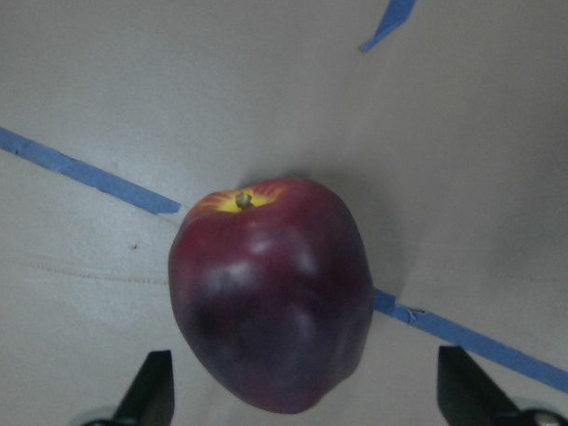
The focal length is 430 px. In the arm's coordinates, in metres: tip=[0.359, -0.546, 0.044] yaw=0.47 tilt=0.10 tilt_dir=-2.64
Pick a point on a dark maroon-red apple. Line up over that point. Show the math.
Dark maroon-red apple: at (274, 291)
Going straight down, the gripper lands at: (302, 359)
Gap right in the image ≈ -0.008 m
Gap up in the image ≈ 0.031 m
Image right, in the arm's axes = (cos(yaw), sin(yaw)) = (cos(0.47), sin(0.47)) = (0.892, 0.453)
Image up, in the arm's axes = (-sin(yaw), cos(yaw)) = (-0.453, 0.892)
Move = gap right × image right + gap up × image up = -0.008 × (0.892, 0.453) + 0.031 × (-0.453, 0.892) = (-0.021, 0.024) m
New position = tip + move = (0.359, -0.546) + (-0.021, 0.024) = (0.338, -0.522) m
Length of the move = √((-0.021)² + 0.024²) = 0.032 m
Lined up before moving (within 0.02 m)? 0.032 ≥ 0.02, so no
